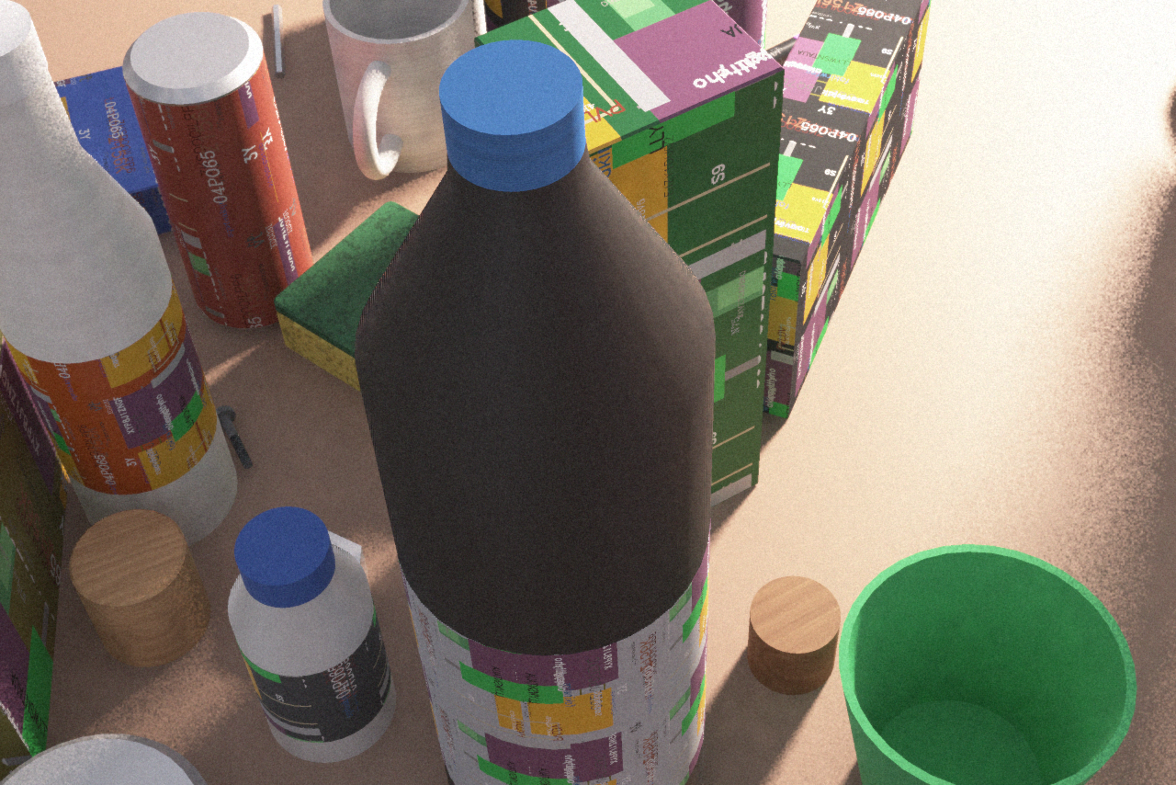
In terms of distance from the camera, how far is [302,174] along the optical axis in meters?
0.795

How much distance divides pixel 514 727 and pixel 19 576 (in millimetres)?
219

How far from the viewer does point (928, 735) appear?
595mm

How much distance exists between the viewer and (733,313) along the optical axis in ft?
1.911

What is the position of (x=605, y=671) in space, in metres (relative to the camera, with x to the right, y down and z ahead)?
(0.005, 0.075, 0.459)

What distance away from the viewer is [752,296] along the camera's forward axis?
58.2 centimetres

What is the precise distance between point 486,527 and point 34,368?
0.796 ft

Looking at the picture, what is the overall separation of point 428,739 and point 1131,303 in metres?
0.349

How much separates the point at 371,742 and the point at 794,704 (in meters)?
0.151

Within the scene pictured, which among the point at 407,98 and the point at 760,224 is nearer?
the point at 760,224

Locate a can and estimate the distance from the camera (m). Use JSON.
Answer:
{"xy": [220, 163], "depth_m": 0.656}

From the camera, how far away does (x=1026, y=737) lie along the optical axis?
0.592 m

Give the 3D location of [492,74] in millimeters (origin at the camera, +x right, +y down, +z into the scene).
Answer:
(-20, -67, 358)

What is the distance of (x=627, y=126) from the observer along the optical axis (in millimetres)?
495

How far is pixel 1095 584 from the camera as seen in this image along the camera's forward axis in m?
0.637

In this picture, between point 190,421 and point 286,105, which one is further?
point 286,105

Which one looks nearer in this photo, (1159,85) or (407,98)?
(407,98)

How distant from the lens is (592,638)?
44.4cm
